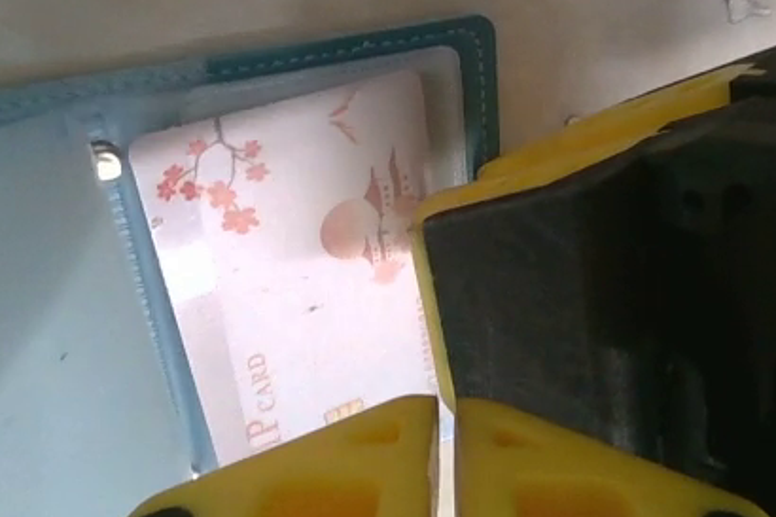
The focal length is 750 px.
Question: In order to align with the pale card near (x=296, y=222), should the arm translate left or right?
Answer: left

Question: Work out how far the pale card near (x=296, y=222) is from the camera's viewpoint. Roughly is fine.
Answer: 14 cm

